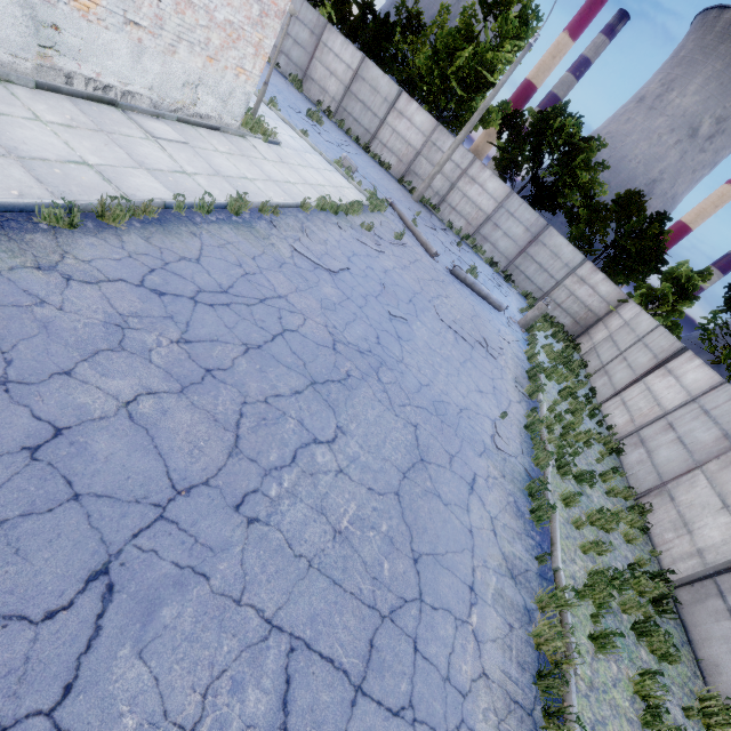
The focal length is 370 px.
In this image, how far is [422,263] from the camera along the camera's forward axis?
13711 mm

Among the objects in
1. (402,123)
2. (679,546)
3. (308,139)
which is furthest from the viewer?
(402,123)

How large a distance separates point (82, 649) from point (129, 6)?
9.70 metres

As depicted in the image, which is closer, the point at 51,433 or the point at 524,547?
the point at 51,433

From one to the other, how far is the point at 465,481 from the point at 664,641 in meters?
4.26

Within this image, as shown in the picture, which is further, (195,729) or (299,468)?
(299,468)

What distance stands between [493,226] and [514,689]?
2273cm

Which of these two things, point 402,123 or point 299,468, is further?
point 402,123

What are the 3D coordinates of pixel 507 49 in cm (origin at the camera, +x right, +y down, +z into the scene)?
(786, -1746, 2020)

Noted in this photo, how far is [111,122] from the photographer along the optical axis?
700 cm

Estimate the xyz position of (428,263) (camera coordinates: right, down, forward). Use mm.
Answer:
(2482, -4003, 14312)

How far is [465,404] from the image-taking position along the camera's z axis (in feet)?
26.8

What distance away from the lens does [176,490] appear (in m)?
3.42

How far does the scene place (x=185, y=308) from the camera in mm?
5000

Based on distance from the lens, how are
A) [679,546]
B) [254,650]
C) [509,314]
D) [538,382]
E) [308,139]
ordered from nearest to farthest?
[254,650], [679,546], [538,382], [308,139], [509,314]

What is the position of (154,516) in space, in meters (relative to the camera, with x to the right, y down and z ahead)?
(-1.83, 1.32, 3.18)

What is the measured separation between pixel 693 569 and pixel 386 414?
8.03 metres

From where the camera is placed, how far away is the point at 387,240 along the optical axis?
1294 centimetres

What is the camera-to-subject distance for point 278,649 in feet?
10.1

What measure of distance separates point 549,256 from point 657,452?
14.1 meters

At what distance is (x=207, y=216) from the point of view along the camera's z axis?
6.87m

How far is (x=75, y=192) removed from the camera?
520 cm

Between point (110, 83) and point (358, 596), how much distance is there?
10.1 m
